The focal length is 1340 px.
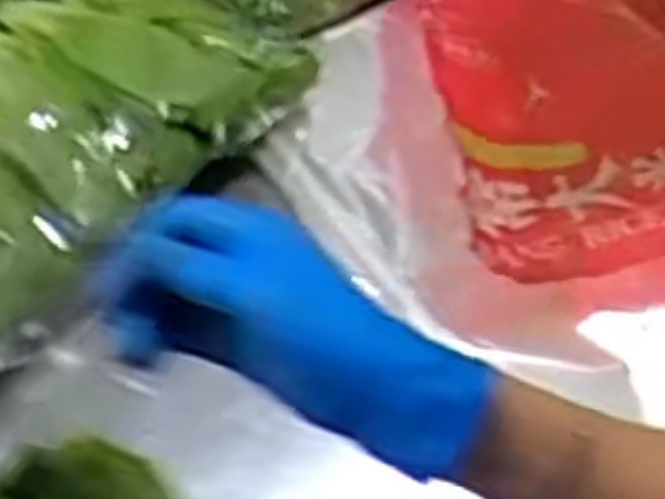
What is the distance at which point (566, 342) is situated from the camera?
0.817 m

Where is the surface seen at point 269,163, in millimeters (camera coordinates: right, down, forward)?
(-41, -56, 875)

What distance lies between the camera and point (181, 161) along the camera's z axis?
2.730 feet

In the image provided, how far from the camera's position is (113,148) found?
817mm

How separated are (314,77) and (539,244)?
19.3 centimetres

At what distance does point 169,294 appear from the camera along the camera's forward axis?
529 millimetres

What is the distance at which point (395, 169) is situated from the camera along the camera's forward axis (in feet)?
2.741

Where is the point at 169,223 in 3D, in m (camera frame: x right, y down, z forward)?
(-0.065, -0.010, 0.538)

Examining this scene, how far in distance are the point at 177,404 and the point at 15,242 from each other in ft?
0.448

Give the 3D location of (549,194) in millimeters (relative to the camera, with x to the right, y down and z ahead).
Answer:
(135, -34, 834)

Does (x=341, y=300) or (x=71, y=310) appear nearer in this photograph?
(x=341, y=300)

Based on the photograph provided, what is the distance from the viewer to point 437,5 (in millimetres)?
888

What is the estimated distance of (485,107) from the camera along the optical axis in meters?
0.869

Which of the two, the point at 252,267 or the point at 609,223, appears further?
the point at 609,223

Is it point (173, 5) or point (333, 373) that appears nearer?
point (333, 373)

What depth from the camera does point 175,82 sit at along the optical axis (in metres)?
0.852

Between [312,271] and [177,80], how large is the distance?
0.352 m

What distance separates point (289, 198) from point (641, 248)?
22.3cm

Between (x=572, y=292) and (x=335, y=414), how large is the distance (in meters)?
0.301

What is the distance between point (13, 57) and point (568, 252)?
37.9cm

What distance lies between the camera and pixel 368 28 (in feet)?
3.054
